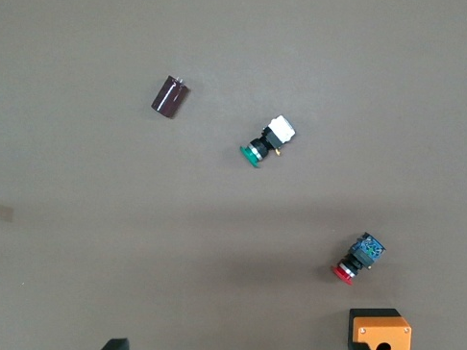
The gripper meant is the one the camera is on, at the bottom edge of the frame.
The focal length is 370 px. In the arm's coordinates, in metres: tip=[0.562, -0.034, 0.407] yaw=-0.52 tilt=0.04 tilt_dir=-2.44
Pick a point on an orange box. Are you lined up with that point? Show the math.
Orange box: pixel (381, 339)
Going straight down, the gripper lands at: (260, 212)
Offset right in the picture ≈ 0.176 m
Offset up in the picture ≈ -0.180 m
Picture right, in the arm's axes = (cos(yaw), sin(yaw)) = (cos(-0.52), sin(-0.52)) = (0.868, -0.497)
Picture up, in the arm's axes = (-sin(yaw), cos(yaw)) = (0.497, 0.868)
Move = offset right × picture right + offset up × picture up = 0.176 × (0.868, -0.497) + (-0.180) × (0.497, 0.868) = (0.063, -0.244) m
New position = tip + move = (0.562, -0.034) + (0.063, -0.244) = (0.625, -0.278) m
Distance to move = √(0.063² + (-0.244)²) = 0.252 m
Lined up (within 0.02 m)? 0.252 ≥ 0.02, so no
